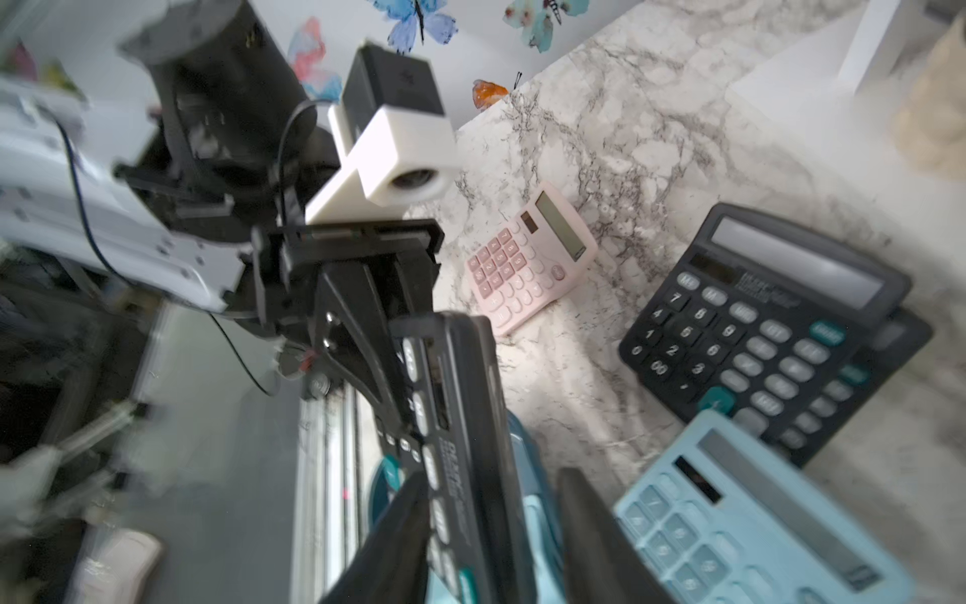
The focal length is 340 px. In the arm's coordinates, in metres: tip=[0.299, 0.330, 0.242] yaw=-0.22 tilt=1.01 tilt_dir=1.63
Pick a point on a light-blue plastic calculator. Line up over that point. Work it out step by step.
Light-blue plastic calculator: at (739, 533)
Where the gripper would land: (506, 493)
Gap right in the picture ≈ 0.090 m
Gap up in the picture ≈ -0.020 m
Picture right, in the arm's axes = (cos(yaw), sin(yaw)) = (cos(-0.22), sin(-0.22)) = (0.976, -0.218)
Picture up, in the arm's axes = (-sin(yaw), cos(yaw)) = (0.218, 0.976)
Move = gap right × picture right + gap up × picture up = 0.090 × (0.976, -0.218) + (-0.020) × (0.218, 0.976) = (0.083, -0.039) m
Target = tip + move = (0.299, 0.330) + (0.083, -0.039) = (0.382, 0.291) m
Distance to move = √(0.083² + (-0.039)²) = 0.092 m
Lined up already (within 0.02 m)? 0.092 ≥ 0.02, so no
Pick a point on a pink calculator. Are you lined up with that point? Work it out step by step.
Pink calculator: at (538, 254)
Where the gripper would land: (506, 493)
Gap right in the picture ≈ -0.031 m (measured in the arm's xy plane; from this camera angle, the point appears right of the landing spot)
Gap up in the picture ≈ 0.222 m
Picture right, in the arm's axes = (cos(yaw), sin(yaw)) = (cos(-0.22), sin(-0.22)) = (0.976, -0.218)
Picture up, in the arm's axes = (-sin(yaw), cos(yaw)) = (0.218, 0.976)
Move = gap right × picture right + gap up × picture up = -0.031 × (0.976, -0.218) + 0.222 × (0.218, 0.976) = (0.018, 0.223) m
Target = tip + move = (0.299, 0.330) + (0.018, 0.223) = (0.317, 0.553) m
Distance to move = √(0.018² + 0.223²) = 0.224 m
Lined up (within 0.02 m)? 0.224 ≥ 0.02, so no
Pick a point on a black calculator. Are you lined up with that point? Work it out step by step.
Black calculator: at (762, 315)
Where the gripper would land: (506, 493)
Gap right in the picture ≈ 0.135 m
Gap up in the picture ≈ 0.107 m
Picture right, in the arm's axes = (cos(yaw), sin(yaw)) = (cos(-0.22), sin(-0.22)) = (0.976, -0.218)
Picture up, in the arm's axes = (-sin(yaw), cos(yaw)) = (0.218, 0.976)
Move = gap right × picture right + gap up × picture up = 0.135 × (0.976, -0.218) + 0.107 × (0.218, 0.976) = (0.155, 0.075) m
Target = tip + move = (0.299, 0.330) + (0.155, 0.075) = (0.454, 0.405) m
Distance to move = √(0.155² + 0.075²) = 0.172 m
Lined up (within 0.02 m)? 0.172 ≥ 0.02, so no
